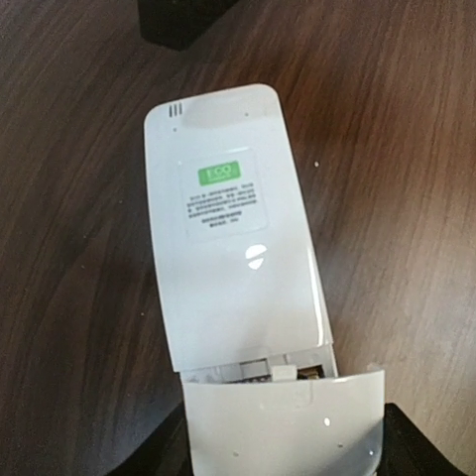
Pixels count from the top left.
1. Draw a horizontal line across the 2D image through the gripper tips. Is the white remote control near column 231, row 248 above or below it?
Above
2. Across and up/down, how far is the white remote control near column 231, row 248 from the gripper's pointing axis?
19 mm left / 42 mm up
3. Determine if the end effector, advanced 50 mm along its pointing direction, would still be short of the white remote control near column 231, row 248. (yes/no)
No
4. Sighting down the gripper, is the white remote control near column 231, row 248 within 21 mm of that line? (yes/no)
No
